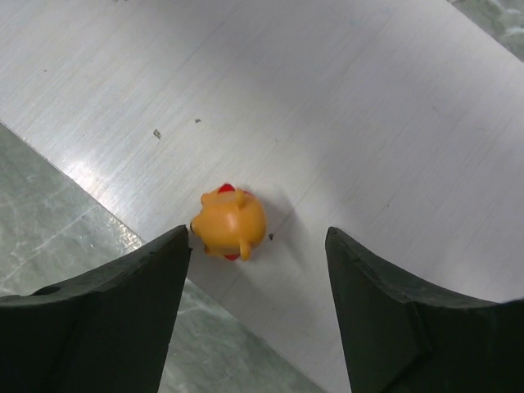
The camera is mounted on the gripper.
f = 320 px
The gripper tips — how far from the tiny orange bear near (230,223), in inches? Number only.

1.0

